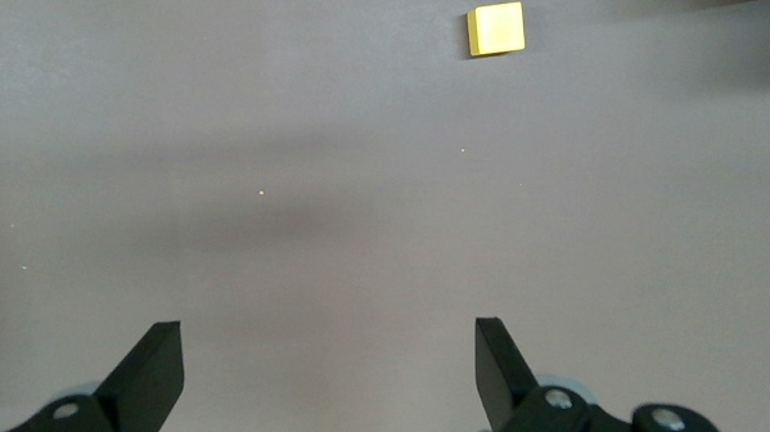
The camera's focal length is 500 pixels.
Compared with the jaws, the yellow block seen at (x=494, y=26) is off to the right.
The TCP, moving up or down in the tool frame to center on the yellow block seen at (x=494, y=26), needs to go 145 mm up.
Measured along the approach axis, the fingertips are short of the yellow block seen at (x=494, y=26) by 380 mm.
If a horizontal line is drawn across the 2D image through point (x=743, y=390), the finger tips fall above it.
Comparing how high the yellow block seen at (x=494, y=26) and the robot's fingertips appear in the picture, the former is higher.
